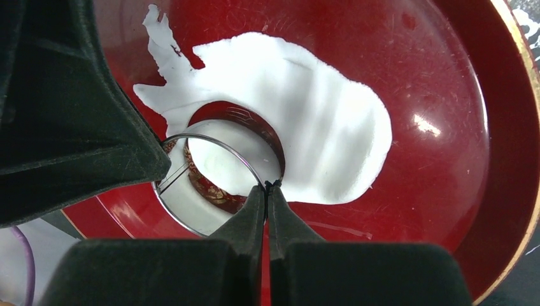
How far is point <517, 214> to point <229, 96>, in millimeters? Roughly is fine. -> 149mm
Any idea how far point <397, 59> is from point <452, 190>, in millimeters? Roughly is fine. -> 73mm
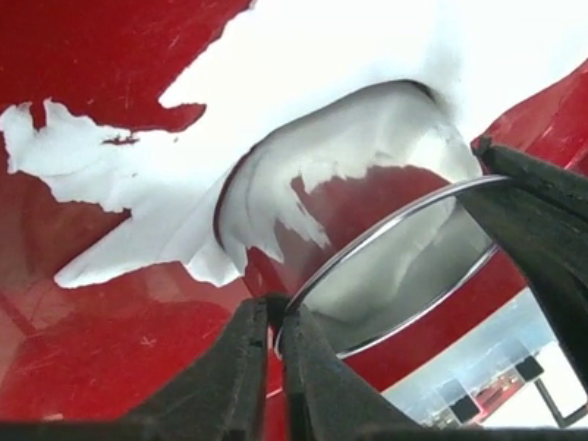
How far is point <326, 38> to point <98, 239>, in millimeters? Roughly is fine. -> 64mm
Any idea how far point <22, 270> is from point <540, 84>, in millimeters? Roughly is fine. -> 144mm
